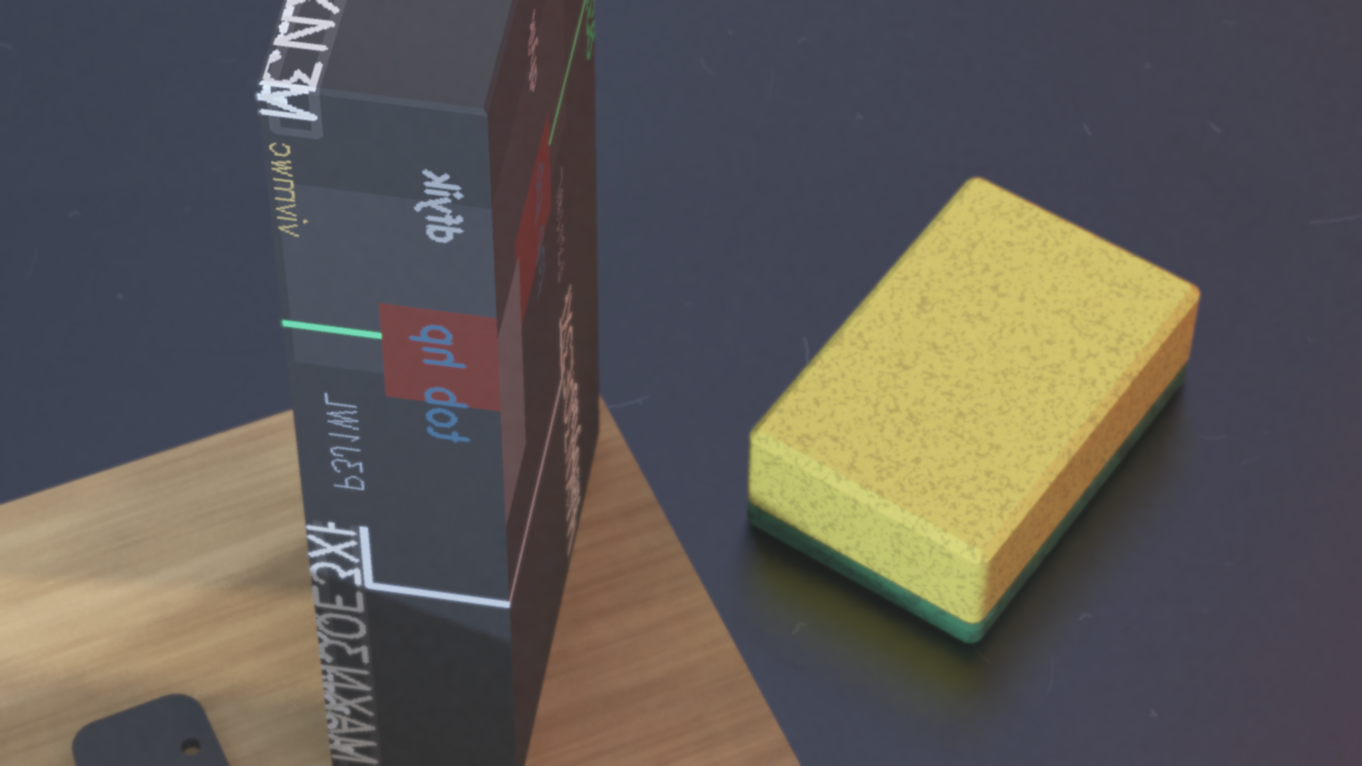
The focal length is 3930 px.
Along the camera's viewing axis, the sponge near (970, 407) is 79.5 cm out.
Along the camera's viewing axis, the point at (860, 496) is 78.3 cm out.
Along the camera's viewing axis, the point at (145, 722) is 77.8 cm out.
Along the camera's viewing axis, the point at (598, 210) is 86.8 cm out.
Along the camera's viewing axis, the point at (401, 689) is 74.8 cm out.
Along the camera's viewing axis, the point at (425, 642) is 73.4 cm out.
